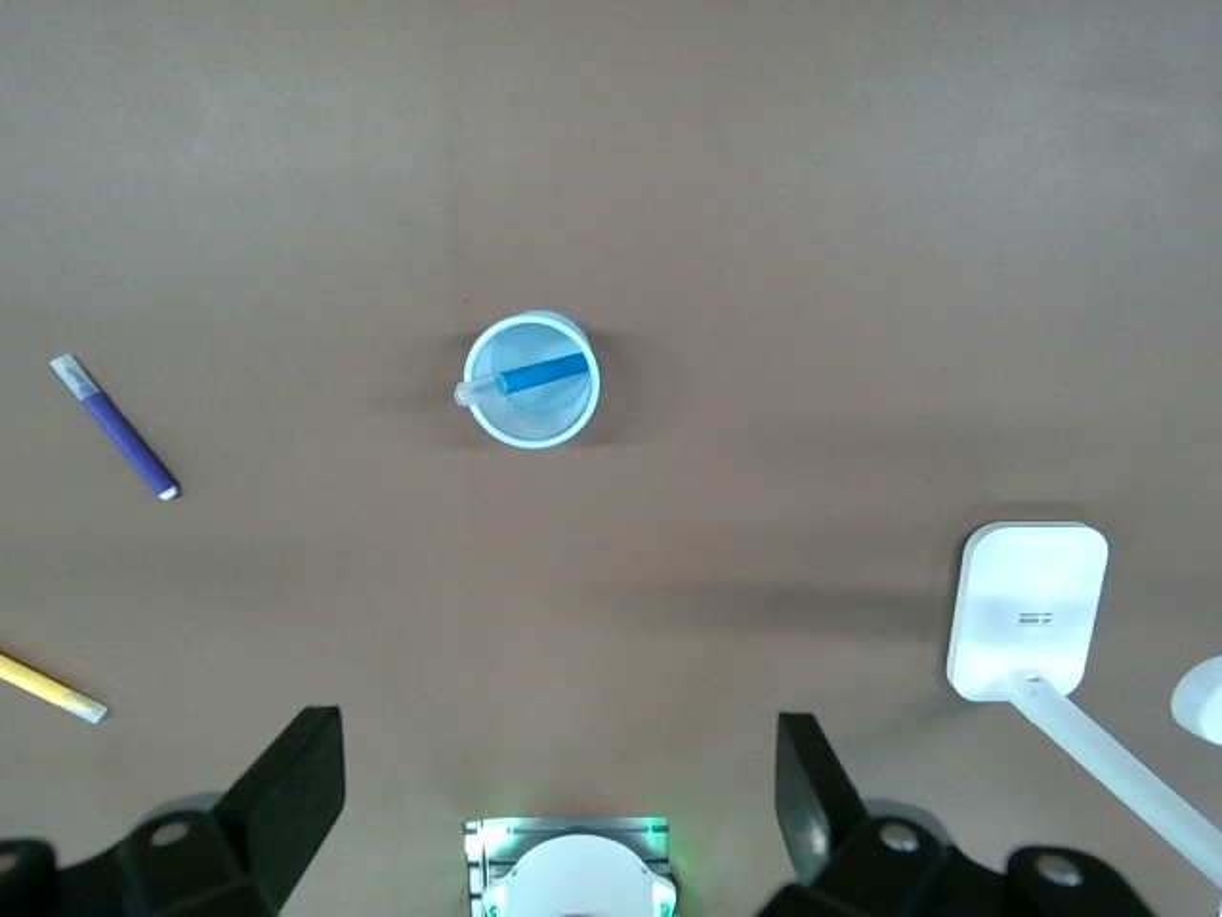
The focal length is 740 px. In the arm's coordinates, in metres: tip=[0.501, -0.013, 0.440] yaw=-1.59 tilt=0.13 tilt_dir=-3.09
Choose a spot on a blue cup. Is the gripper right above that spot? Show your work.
Blue cup: at (556, 434)
Going straight down, the gripper lands at: (588, 422)
Offset right in the picture ≈ -0.023 m
Offset up in the picture ≈ -0.010 m
Picture right, in the arm's axes = (cos(yaw), sin(yaw)) = (cos(-1.59), sin(-1.59)) = (-0.019, -1.000)
Picture up, in the arm's axes = (-sin(yaw), cos(yaw)) = (1.000, -0.019)
Move = offset right × picture right + offset up × picture up = -0.023 × (-0.019, -1.000) + (-0.010) × (1.000, -0.019) = (-0.010, 0.023) m
Goal = tip + move = (0.501, -0.013) + (-0.010, 0.023) = (0.491, 0.010) m
Distance to move = √((-0.010)² + 0.023²) = 0.025 m
Lined up (within 0.02 m)? 0.025 ≥ 0.02, so no
